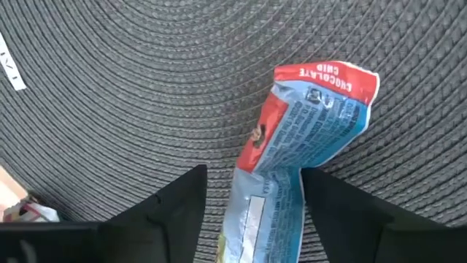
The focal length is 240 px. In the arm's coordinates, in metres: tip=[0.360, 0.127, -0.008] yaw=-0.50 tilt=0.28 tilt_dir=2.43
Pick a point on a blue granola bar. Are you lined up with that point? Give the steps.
Blue granola bar: at (292, 139)
Where the gripper would land: (257, 173)
Offset right in the picture ≈ 0.015 m
Offset up in the picture ≈ 0.022 m
Picture right, in the arm's axes = (cos(yaw), sin(yaw)) = (cos(-0.50), sin(-0.50)) = (0.878, -0.479)
Picture up, in the arm's axes = (-sin(yaw), cos(yaw)) = (0.479, 0.878)
Move = offset right · picture right + offset up · picture up = 0.015 · (0.878, -0.479) + 0.022 · (0.479, 0.878) = (0.024, 0.012) m
New position = tip + move = (0.360, 0.127) + (0.024, 0.012) = (0.384, 0.139) m
Length of the move = √(0.024² + 0.012²) = 0.027 m
Lined up (within 0.02 m)? 0.027 ≥ 0.02, so no
